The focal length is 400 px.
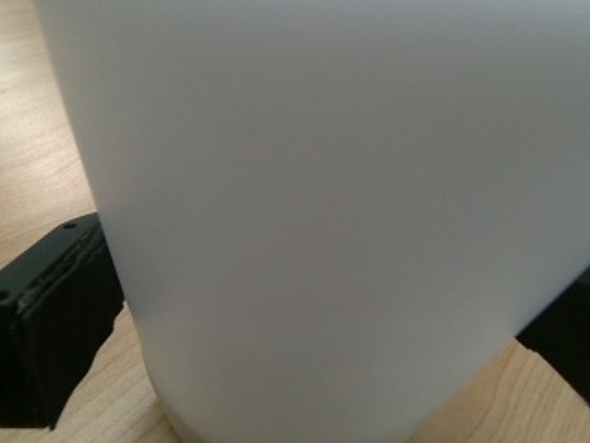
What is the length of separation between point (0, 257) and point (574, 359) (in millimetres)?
177

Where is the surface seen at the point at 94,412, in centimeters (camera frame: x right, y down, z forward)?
(-5.9, 5.7, 11.4)

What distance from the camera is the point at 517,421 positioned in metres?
0.128

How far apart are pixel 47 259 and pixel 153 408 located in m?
0.069

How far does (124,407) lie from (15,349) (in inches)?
2.65

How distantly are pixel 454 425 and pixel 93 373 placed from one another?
11.3 cm

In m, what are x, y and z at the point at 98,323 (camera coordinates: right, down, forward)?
(-0.039, 0.021, 0.077)

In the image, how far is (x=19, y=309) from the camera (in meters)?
0.059

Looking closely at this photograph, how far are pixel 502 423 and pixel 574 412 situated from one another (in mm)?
26

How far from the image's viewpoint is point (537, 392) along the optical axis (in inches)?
5.35

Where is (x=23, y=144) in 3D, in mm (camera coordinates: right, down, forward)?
(-136, -39, 190)

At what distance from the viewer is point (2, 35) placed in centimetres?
26.7

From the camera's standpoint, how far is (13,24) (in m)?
0.281

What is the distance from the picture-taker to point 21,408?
0.064 metres

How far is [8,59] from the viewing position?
0.245m

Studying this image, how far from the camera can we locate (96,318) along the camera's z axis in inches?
3.02

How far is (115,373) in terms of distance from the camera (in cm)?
12.2
